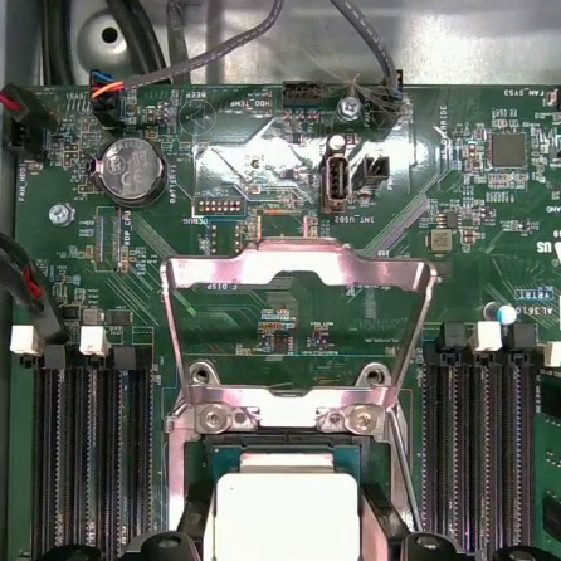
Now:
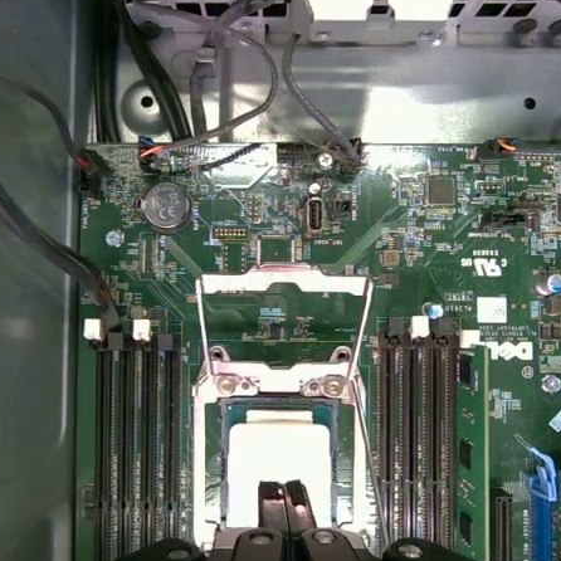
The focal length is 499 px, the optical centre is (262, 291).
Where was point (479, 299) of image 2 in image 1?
out of view
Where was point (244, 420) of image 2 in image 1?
[238, 467]
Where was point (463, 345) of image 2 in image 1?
[550, 362]
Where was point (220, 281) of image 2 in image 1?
[200, 267]
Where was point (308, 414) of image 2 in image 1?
[327, 458]
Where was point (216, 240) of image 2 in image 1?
[201, 217]
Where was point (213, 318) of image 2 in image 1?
[196, 325]
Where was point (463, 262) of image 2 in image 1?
[540, 246]
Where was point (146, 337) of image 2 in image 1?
[98, 351]
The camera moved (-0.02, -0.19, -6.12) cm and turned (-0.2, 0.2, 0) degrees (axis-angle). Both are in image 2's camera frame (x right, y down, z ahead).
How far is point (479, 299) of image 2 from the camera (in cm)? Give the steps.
In image 1: out of view, so can't triangulate
Depth by eye ≈ 22.2 cm
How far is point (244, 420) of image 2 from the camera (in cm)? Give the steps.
In image 1: (238, 467)
Lens distortion: small
Without the rotation = (238, 467) rotated by (0.2, -0.2, 0) degrees = (236, 465)
Shift in y = 465 - 420 = 45 px
Pixels from centre = 465 - 291 = 174 px
Depth = (focal length × move down - pixels from centre × move ahead) / shift = (499 × (-0.19) - 174 × (-6.12)) / 45 = (-94.81 - (-1064.88)) / 45 = 970.07 / 45 = 21.6 cm
